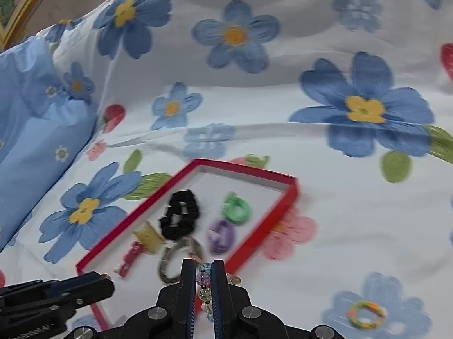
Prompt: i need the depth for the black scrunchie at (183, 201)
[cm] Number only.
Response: 37.5

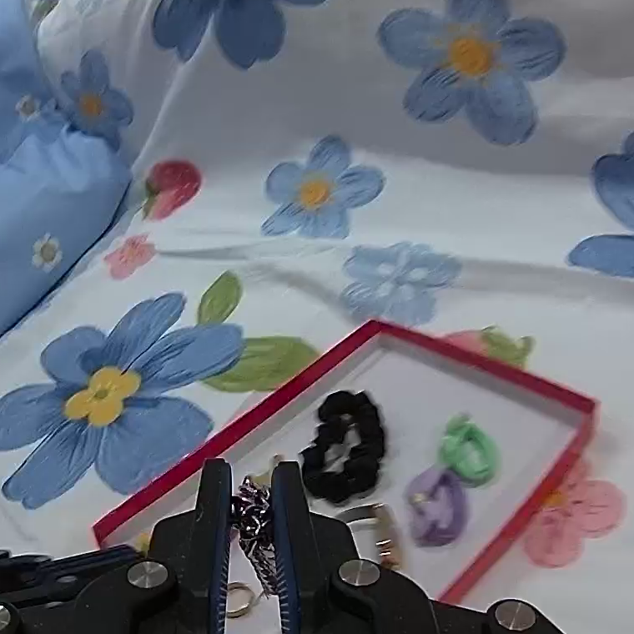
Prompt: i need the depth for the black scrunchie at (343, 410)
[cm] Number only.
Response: 36.8

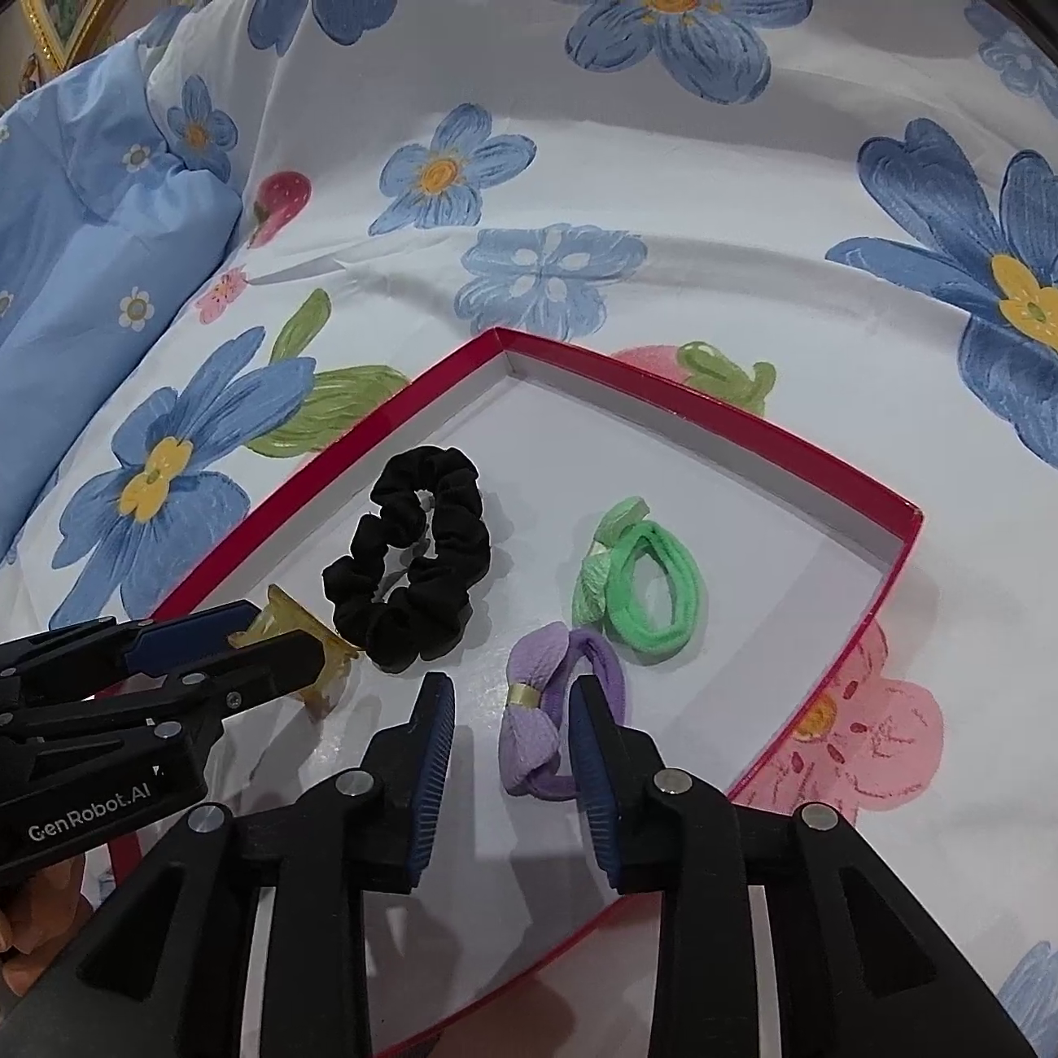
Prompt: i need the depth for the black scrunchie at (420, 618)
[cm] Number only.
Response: 16.7

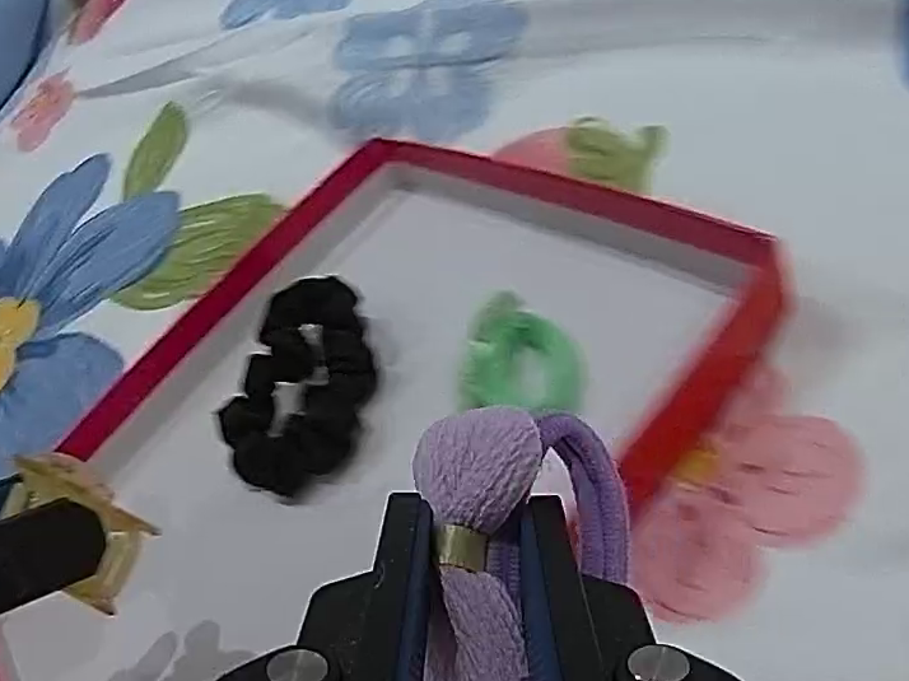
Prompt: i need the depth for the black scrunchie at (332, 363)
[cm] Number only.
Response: 28.1

